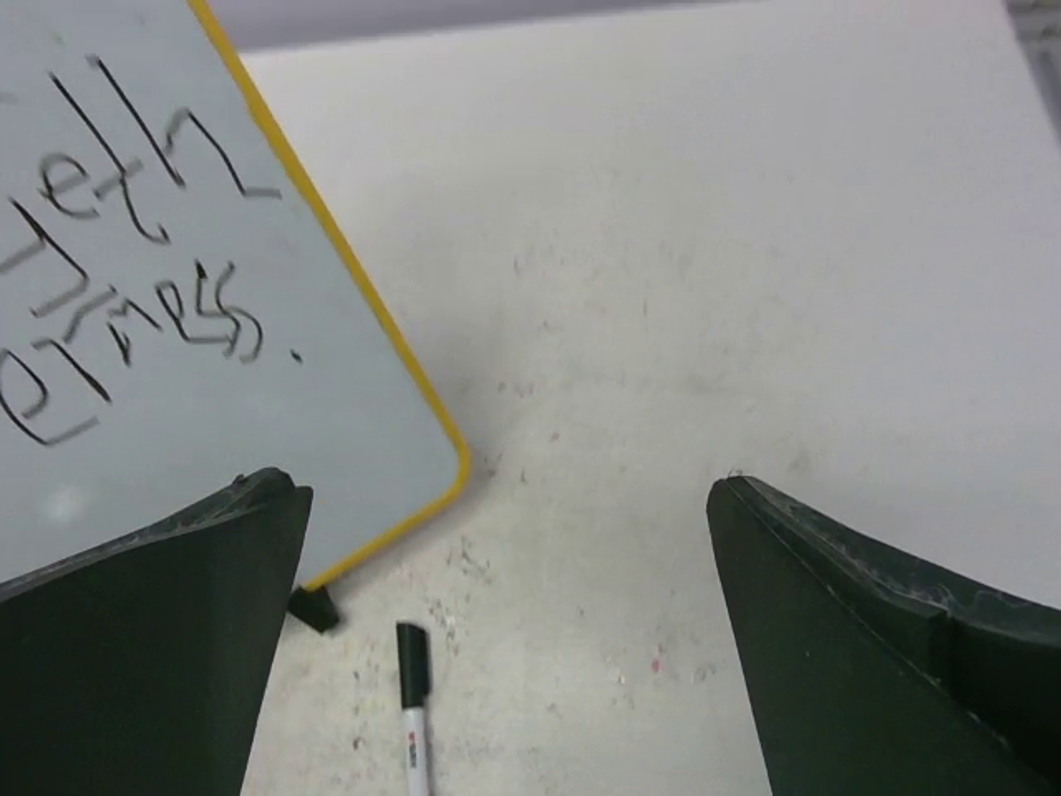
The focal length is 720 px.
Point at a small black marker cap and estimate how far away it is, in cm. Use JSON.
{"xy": [413, 647], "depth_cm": 35.4}
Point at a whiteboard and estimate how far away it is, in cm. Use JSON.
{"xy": [111, 339], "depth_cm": 29.3}
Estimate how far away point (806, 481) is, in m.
0.370
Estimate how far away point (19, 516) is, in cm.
30.3
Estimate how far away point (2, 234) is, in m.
0.266
